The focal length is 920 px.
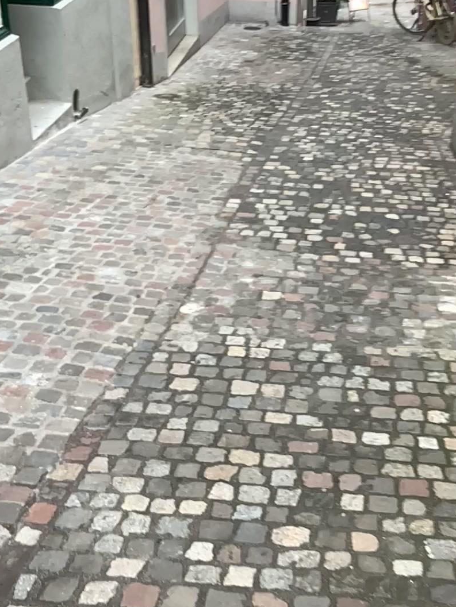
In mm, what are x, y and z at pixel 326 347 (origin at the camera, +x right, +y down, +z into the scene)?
(400, 181, 3700)

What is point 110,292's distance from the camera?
4.13 meters

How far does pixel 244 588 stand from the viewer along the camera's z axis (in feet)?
7.74

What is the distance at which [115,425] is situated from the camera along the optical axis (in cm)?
313

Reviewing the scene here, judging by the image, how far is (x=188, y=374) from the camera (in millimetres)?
3480

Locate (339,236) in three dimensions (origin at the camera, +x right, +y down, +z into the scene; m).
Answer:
(0.59, -0.36, 4.85)

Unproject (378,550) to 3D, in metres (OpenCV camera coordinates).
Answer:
(0.42, 0.68, 2.50)

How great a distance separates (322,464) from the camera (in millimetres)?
2917

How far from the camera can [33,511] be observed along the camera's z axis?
8.78ft

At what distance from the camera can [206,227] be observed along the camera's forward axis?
487 cm

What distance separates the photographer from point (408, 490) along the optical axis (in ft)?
9.12

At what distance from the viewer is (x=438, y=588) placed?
2353 mm
